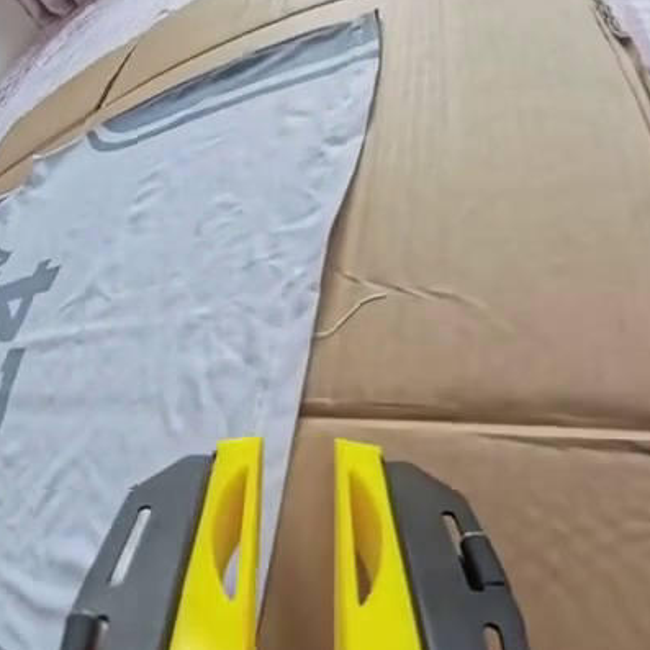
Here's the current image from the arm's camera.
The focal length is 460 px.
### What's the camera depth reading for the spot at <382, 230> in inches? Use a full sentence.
Along the camera's viewing axis, the spot at <382, 230> is 11.9 inches out.

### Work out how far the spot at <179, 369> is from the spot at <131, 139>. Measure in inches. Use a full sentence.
As the crow flies, the spot at <179, 369> to the spot at <131, 139> is 16.3 inches.

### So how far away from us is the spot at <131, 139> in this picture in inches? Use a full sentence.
The spot at <131, 139> sits 22.6 inches from the camera.

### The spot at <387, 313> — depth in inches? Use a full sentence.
From the viewpoint of this photo, the spot at <387, 313> is 10.5 inches away.

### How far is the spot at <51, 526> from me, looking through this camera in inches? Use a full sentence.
The z-distance from the camera to the spot at <51, 526> is 11.9 inches.

